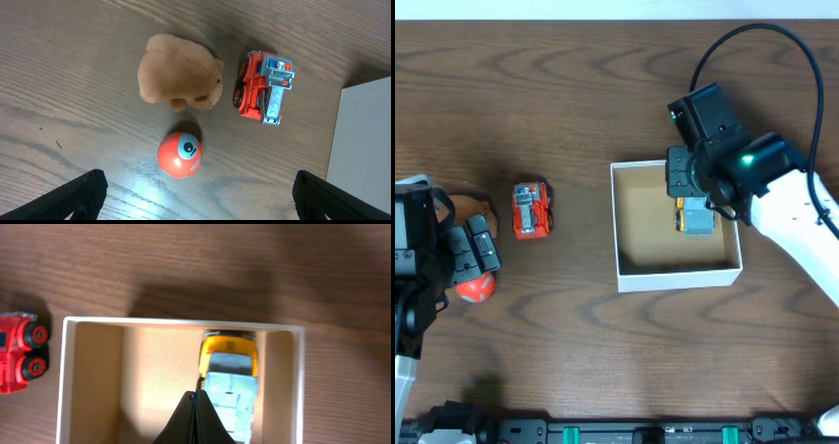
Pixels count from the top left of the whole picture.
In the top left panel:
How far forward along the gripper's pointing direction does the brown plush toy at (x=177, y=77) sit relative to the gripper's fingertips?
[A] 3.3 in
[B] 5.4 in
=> B
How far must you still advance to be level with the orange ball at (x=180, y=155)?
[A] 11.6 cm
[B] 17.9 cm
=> A
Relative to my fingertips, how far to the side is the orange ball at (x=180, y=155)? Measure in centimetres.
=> Left: 1.9 cm.
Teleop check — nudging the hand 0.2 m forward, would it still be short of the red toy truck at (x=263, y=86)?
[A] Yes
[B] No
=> B
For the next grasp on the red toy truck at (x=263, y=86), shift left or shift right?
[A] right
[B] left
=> A
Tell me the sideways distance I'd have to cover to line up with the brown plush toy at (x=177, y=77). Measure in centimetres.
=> Left: 2.0 cm.
